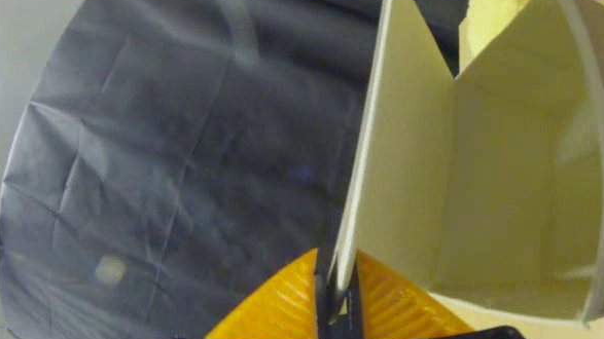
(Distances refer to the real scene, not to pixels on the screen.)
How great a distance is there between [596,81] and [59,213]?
4.193 feet

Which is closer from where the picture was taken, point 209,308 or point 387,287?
point 387,287

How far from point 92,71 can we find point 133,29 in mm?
221

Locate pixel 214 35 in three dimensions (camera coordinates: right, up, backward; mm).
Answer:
(-282, 465, -946)

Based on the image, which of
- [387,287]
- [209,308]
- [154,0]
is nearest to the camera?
[387,287]

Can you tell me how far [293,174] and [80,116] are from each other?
2.443 ft

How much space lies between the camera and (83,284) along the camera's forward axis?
2.909ft

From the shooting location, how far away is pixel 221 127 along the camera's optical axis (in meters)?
0.911

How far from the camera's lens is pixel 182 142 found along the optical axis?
91.1cm

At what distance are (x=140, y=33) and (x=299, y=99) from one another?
62.4 cm

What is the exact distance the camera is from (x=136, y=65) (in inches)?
37.39

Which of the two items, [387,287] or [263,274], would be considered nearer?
[387,287]

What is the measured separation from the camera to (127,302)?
0.872m

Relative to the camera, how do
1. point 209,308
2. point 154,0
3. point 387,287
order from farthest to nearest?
point 154,0 → point 209,308 → point 387,287

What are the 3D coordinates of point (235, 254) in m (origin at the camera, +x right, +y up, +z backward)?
(-0.180, -0.263, -0.871)

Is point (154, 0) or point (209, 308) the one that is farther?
point (154, 0)

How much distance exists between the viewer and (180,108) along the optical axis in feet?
3.028

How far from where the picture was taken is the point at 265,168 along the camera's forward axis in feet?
2.929

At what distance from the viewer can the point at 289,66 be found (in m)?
0.923

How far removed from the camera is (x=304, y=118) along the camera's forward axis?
0.903 meters

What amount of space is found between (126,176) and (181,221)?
232mm

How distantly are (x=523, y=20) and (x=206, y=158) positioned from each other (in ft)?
2.716

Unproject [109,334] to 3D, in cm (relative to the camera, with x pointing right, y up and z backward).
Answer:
(-66.1, -67.4, -87.7)
